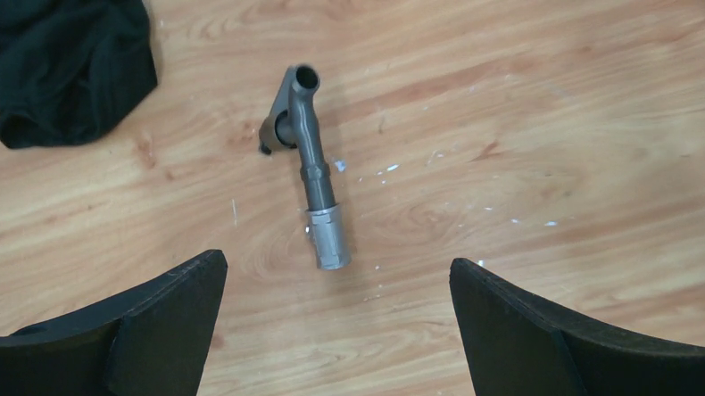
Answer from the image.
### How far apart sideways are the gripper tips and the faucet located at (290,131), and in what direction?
3.4 centimeters left

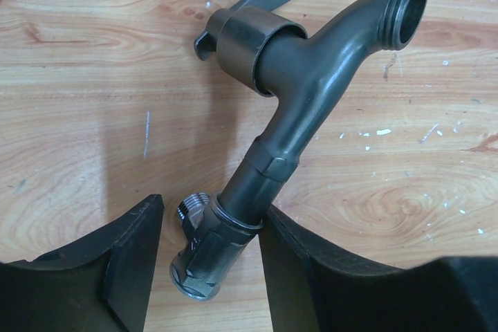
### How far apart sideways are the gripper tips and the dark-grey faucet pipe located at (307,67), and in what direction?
3.2 centimeters right

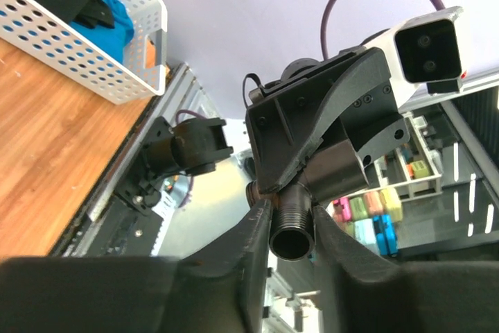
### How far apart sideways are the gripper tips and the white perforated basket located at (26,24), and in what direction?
30.0 centimeters left

